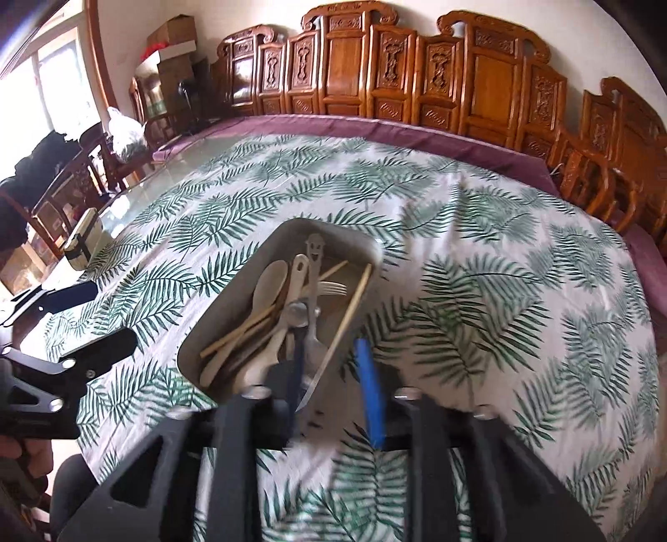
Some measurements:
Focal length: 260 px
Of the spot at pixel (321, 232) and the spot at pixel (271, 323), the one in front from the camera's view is the spot at pixel (271, 323).
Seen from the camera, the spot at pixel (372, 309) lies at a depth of 27 centimeters.
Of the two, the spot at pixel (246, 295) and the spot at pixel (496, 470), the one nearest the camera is the spot at pixel (496, 470).
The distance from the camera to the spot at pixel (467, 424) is 6 centimeters.
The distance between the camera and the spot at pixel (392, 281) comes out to 29 centimeters.
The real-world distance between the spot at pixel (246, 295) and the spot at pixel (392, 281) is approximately 16 centimeters.
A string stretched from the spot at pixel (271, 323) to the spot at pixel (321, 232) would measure 11 centimeters.
